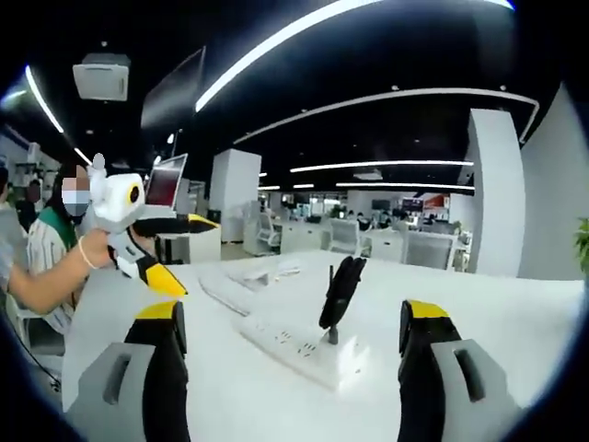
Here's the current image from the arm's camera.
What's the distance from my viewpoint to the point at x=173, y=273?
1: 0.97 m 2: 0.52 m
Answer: 2
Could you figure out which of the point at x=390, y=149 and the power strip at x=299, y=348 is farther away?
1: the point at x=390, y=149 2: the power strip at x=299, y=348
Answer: 1
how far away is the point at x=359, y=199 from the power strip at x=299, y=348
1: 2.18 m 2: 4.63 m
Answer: 2
